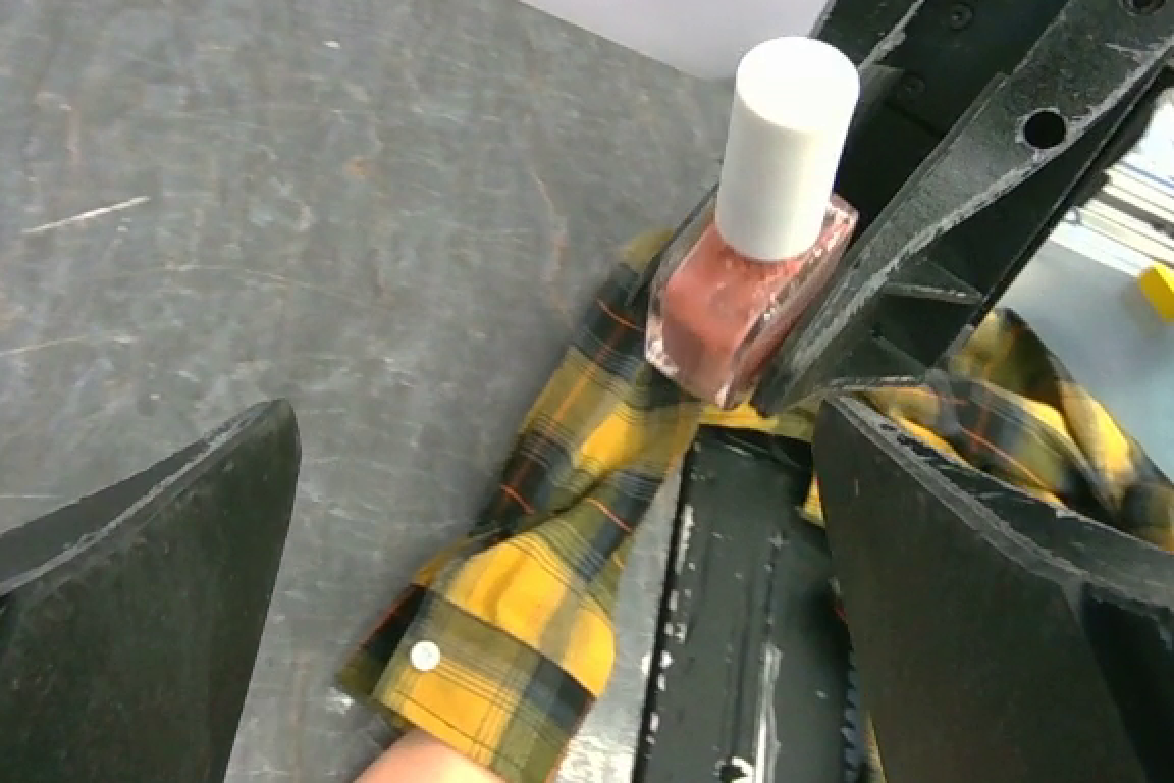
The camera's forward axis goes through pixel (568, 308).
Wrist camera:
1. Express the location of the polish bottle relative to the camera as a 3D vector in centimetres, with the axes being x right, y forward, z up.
[2.8, 13.8, 0.7]
